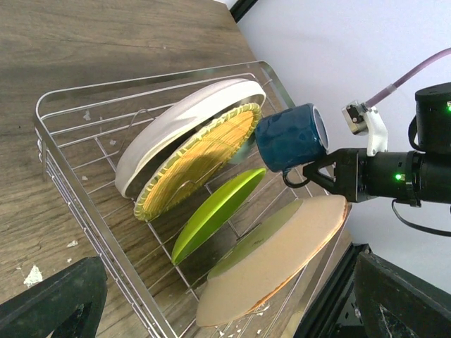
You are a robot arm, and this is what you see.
fingertip-to-lime green plate at pixel (223,203) distance - 159 millimetres.
TCP centering move for the cream plate at pixel (224,95) - Left 4 millimetres and up 33 millimetres.
hand lateral shift for the mug at pixel (292,139) - Right 86 millimetres.
the mug at pixel (292,139) depth - 376 millimetres.
fingertip approach distance the cream plate at pixel (224,95) - 156 millimetres.
